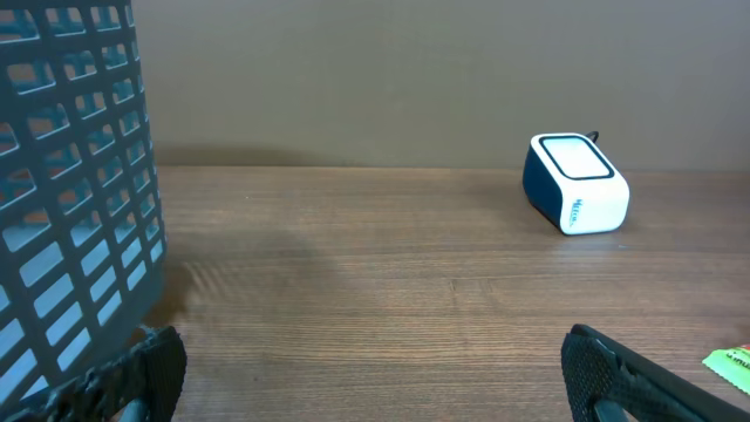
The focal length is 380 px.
Prompt: Give me the side offset to the green snack bag near (728,362), measured from the fingertips.
Response: 27.1 cm to the right.

Prompt: From the wrist camera's point of view, how high or low is the green snack bag near (728,362) relative to the gripper's aim?
Response: 15.9 cm down.

Prompt: What is the depth value of the green snack bag near (728,362)?
Response: About 28.9 cm.

